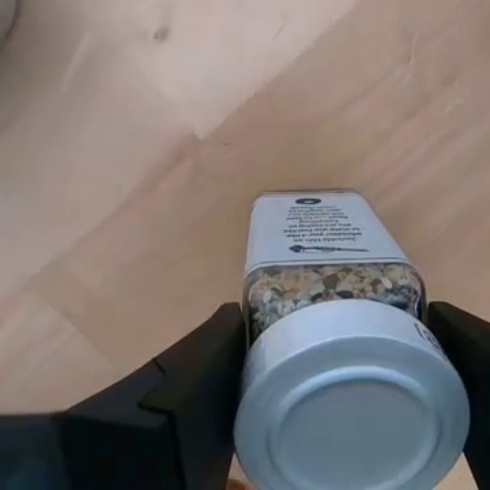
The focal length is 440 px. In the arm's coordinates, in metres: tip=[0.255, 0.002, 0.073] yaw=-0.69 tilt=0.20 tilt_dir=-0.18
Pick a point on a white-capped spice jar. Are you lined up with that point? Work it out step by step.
White-capped spice jar: at (332, 279)
Spot straight below the gripper: (332, 326)
Offset right in the picture ≈ -0.004 m
Offset up in the picture ≈ 0.016 m
Picture right, in the arm's axes = (cos(yaw), sin(yaw)) = (cos(-0.69), sin(-0.69)) = (0.771, -0.637)
Picture up, in the arm's axes = (-sin(yaw), cos(yaw)) = (0.637, 0.771)
Move = offset right · picture right + offset up · picture up = -0.004 · (0.771, -0.637) + 0.016 · (0.637, 0.771) = (0.007, 0.015) m
Target = tip + move = (0.255, 0.002) + (0.007, 0.015) = (0.262, 0.017) m
Length of the move = √(0.007² + 0.015²) = 0.017 m
Lined up (within 0.02 m)? 0.017 < 0.02, so yes
